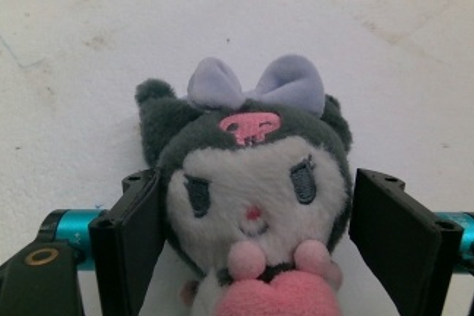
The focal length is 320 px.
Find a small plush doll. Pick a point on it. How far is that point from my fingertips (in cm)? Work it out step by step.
Where the fingertips would meet: pixel (255, 196), depth ~ 11.4 cm
Small plush doll: pixel (246, 149), depth ~ 8.2 cm
Forward = object depth - fingertip depth = 8.2 - 11.4 = -3.2 cm
Right of the fingertips ~ -0.5 cm
Down from the fingertips ~ -1.4 cm
Distance = sqrt(forward**2 + right**2 + down**2) = sqrt((-3.2)**2 + (-0.5)**2 + (-1.4)**2) = 3.5 cm
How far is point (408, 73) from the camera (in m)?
0.175
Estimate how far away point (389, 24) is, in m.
0.194
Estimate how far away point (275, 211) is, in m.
0.080
